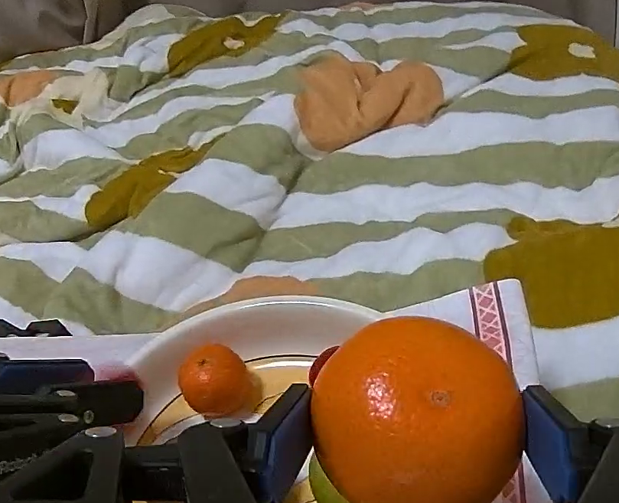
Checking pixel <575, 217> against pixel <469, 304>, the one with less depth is pixel <469, 304>.
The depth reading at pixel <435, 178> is sixty-nine centimetres.
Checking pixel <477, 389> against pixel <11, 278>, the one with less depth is pixel <477, 389>.
